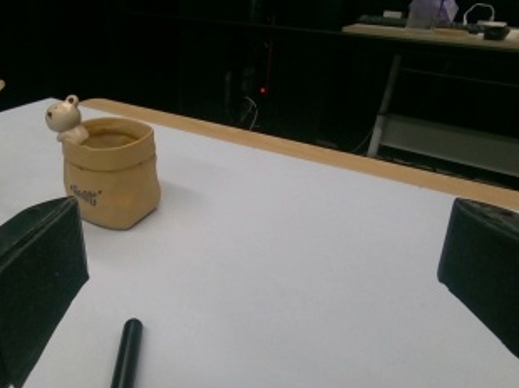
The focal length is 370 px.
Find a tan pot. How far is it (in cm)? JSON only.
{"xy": [111, 163], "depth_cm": 27.9}
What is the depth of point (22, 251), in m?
0.064
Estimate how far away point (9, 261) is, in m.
0.061
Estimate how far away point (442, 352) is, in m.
0.218
